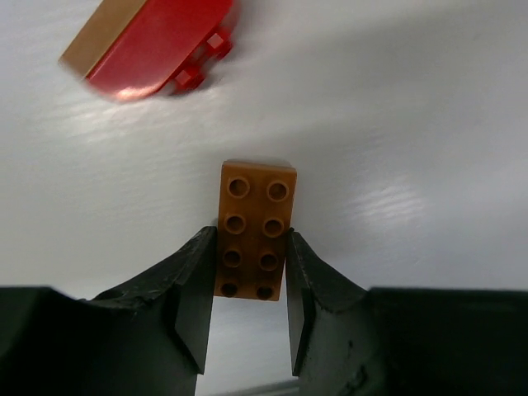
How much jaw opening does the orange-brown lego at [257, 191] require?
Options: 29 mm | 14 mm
29 mm
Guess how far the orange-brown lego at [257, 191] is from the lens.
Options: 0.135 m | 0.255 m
0.135 m
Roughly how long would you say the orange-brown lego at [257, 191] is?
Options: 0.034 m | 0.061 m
0.061 m
